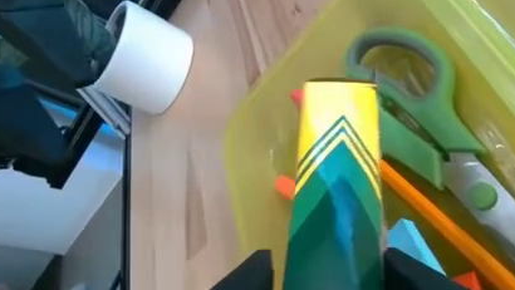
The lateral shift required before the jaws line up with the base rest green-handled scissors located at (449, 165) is 5.5 cm right.
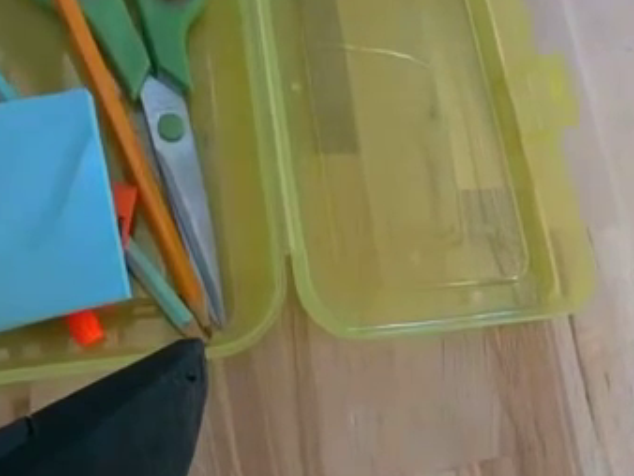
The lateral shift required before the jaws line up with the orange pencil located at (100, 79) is 11.6 cm left.
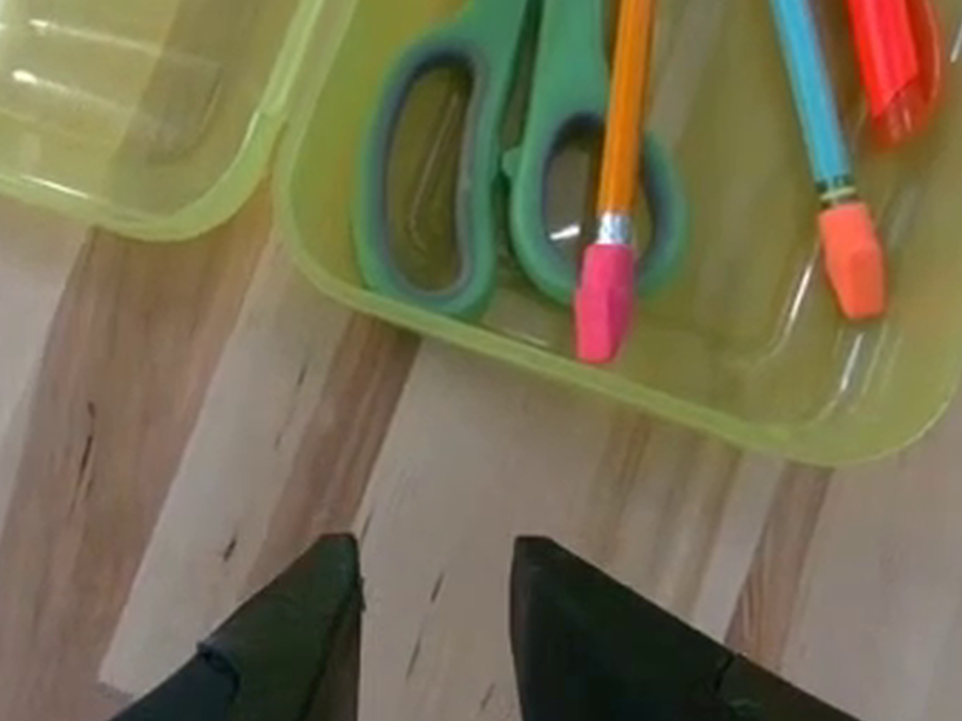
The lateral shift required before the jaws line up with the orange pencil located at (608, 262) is 4.2 cm right.
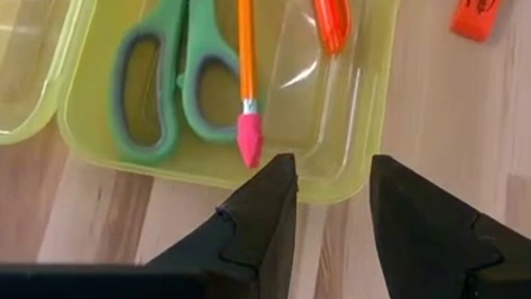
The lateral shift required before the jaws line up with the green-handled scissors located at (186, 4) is 7.0 cm left.
